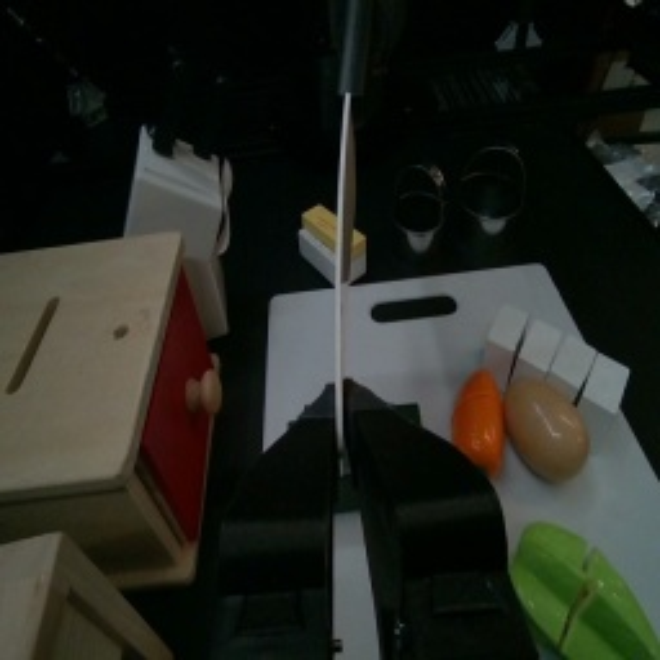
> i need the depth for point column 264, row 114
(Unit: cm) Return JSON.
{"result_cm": 57.2}
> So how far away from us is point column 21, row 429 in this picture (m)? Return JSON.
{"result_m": 0.194}
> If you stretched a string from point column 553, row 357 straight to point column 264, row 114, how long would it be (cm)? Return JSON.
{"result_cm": 46.0}
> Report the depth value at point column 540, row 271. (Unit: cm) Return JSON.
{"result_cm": 37.0}
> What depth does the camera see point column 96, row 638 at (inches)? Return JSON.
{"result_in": 6.4}
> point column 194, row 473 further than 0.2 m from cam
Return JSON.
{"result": true}
